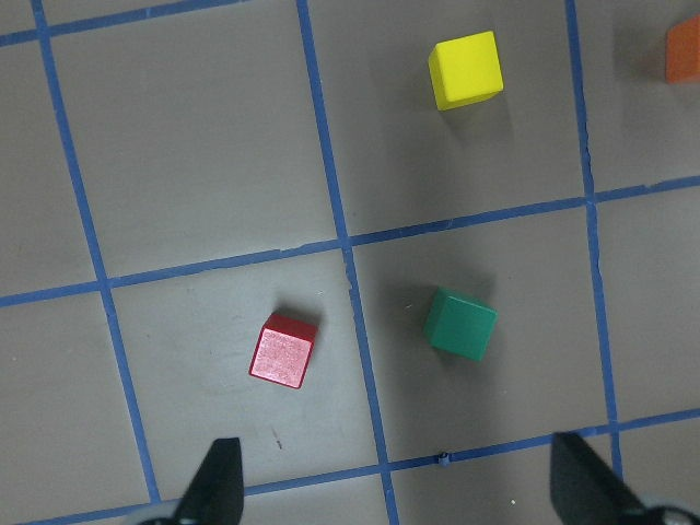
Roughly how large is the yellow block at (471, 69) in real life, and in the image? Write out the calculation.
Actual span: about 6.0 cm
Edge pixels: (431, 78), (499, 63)
Apparent span = sqrt((499 - 431)^2 + (78 - 63)^2) = 70 px
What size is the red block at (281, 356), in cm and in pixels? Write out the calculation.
Actual span: about 6.1 cm
Edge pixels: (273, 382), (293, 319)
Apparent span = sqrt((293 - 273)^2 + (382 - 319)^2) = 66 px
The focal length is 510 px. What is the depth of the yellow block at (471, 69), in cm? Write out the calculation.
Distance from the camera = focal length * actual span / apparent span = 510 * 6.0 / 70 = 43.7 cm
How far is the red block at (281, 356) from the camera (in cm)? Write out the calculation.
Distance from the camera = focal length * actual span / apparent span = 510 * 6.1 / 66 = 47.1 cm
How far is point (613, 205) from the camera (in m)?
0.491
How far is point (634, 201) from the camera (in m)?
0.491
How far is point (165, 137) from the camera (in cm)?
47.0
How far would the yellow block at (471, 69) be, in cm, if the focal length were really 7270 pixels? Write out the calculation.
Distance from the camera = focal length * actual span / apparent span = 7270 * 6.0 / 70 = 623.1 cm
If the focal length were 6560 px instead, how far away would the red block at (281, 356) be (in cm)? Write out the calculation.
Distance from the camera = focal length * actual span / apparent span = 6560 * 6.1 / 66 = 606.3 cm
